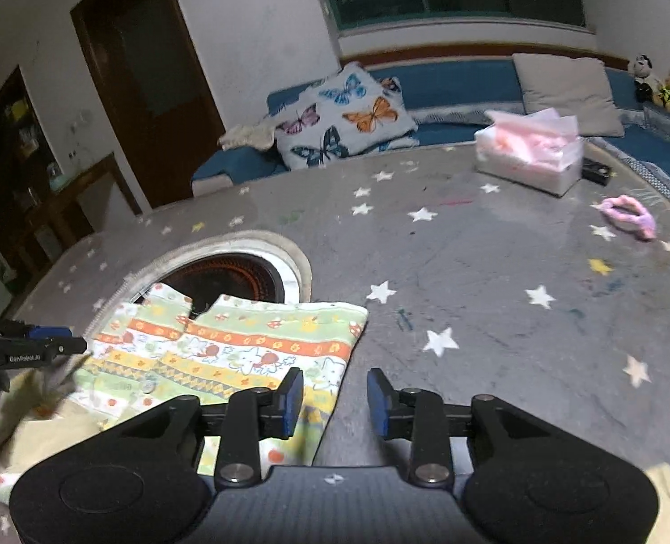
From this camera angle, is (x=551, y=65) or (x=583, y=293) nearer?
(x=583, y=293)

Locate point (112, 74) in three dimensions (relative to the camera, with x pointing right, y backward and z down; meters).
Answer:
(-1.621, -1.708, -1.488)

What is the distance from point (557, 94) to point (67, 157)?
11.187 ft

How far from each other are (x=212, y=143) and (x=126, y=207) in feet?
3.223

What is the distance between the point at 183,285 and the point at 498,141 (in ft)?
1.316

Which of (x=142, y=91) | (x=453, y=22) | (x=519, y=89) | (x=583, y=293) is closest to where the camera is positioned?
(x=583, y=293)

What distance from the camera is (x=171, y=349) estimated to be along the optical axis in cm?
25.9

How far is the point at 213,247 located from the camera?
400 mm

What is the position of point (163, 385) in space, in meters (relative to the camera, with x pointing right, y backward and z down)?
(-0.138, -0.230, 0.089)

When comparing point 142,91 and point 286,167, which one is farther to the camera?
point 142,91

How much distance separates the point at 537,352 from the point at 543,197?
0.214 metres

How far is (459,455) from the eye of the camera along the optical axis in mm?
134

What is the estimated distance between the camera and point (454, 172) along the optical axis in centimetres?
39.8

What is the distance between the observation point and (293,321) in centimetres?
25.0

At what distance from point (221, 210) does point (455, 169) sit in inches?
13.76

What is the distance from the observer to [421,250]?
0.289m

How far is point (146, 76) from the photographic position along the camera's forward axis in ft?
5.942

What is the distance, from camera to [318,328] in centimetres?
23.4

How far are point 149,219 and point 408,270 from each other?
1.796ft

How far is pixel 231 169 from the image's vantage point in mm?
1224

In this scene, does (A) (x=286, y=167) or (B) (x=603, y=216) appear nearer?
(B) (x=603, y=216)

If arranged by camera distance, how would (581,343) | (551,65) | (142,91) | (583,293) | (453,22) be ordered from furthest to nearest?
(142,91), (453,22), (551,65), (583,293), (581,343)

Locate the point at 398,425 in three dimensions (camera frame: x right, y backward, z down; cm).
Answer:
(1.9, -8.9, 4.5)
